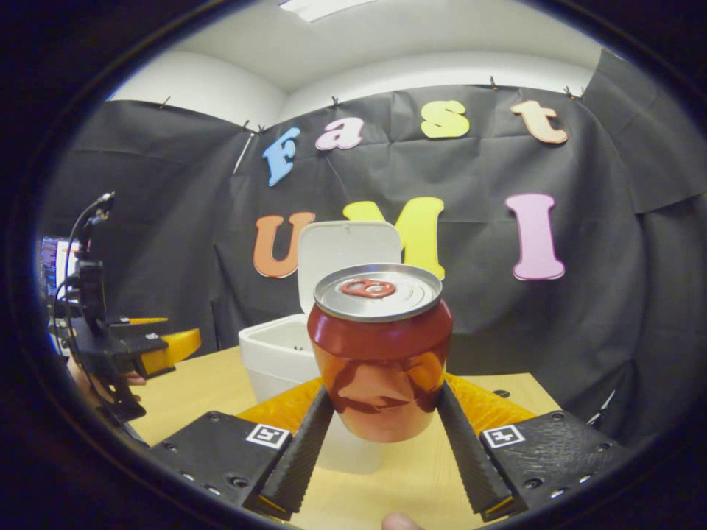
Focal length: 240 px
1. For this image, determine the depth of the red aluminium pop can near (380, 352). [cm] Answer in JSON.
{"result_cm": 7.9}
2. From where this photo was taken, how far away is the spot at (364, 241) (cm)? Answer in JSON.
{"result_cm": 40.6}
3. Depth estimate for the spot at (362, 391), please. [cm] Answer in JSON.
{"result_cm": 8.8}
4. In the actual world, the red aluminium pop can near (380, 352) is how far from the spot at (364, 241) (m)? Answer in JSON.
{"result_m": 0.338}
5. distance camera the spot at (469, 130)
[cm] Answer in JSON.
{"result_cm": 66.9}
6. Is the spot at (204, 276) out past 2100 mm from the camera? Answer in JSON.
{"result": false}
